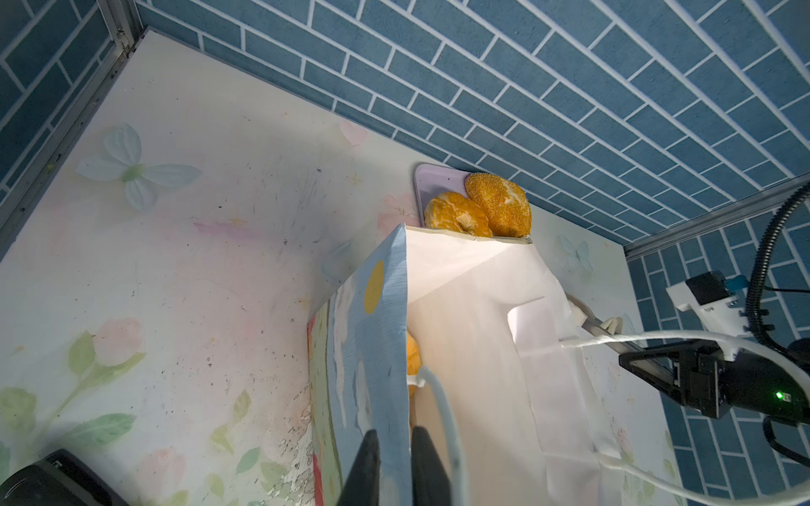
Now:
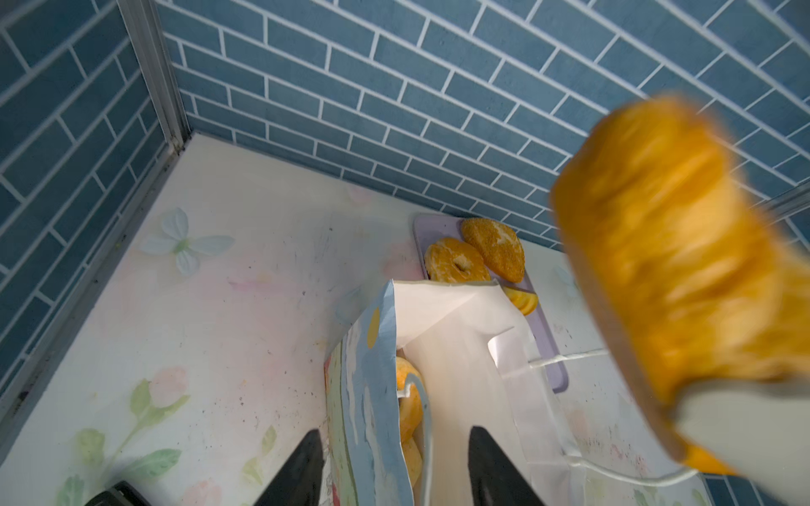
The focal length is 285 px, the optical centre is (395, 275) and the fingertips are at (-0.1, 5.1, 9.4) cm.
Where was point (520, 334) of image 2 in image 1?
[552, 306]
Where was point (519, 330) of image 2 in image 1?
[552, 302]
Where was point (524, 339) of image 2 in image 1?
[557, 312]
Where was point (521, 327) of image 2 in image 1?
[555, 298]
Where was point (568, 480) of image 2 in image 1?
[598, 482]
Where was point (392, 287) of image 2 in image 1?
[404, 234]
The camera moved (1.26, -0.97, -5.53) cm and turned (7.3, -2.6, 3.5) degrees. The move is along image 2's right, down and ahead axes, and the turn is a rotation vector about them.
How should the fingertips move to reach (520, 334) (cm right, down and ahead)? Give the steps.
Match in image 1: (552, 306)
Lens distortion: small
With the camera's turn undone = (552, 306) rotated by (-7.3, 2.6, -3.5) degrees = (576, 334)
Disparity in x = 576 - 520 = 56 px
Pixels from centre = 576 - 395 = 181 px
Depth = (focal length * move right - pixels from centre * move ahead) / disparity = (285 * 1.26 - 181 * (-5.53)) / 56 = (359.1 - (-1000.93)) / 56 = 1360.03 / 56 = 24.3 cm
Right of the camera ≈ 10.7 cm
Down from the camera ≈ 4.7 cm
From the fingertips = (right, down, depth) - fingertips = (10.7, 4.7, 24.3) - (-0.1, 5.1, 9.4) = (10.8, -0.4, 14.9) cm
Between the fingers? no
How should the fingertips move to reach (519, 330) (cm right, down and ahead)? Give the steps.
Match in image 1: (552, 302)
Lens distortion: small
With the camera's turn undone = (552, 302) rotated by (-7.3, 2.6, -3.5) degrees = (575, 330)
Disparity in x = 575 - 519 = 56 px
Pixels from centre = 575 - 395 = 180 px
Depth = (focal length * move right - pixels from centre * move ahead) / disparity = (285 * 1.26 - 180 * (-5.53)) / 56 = (359.1 - (-995.4)) / 56 = 1354.5 / 56 = 24.2 cm
Right of the camera ≈ 10.6 cm
Down from the camera ≈ 4.4 cm
From the fingertips = (right, down, depth) - fingertips = (10.6, 4.4, 24.2) - (-0.1, 5.1, 9.4) = (10.7, -0.7, 14.8) cm
Between the fingers? no
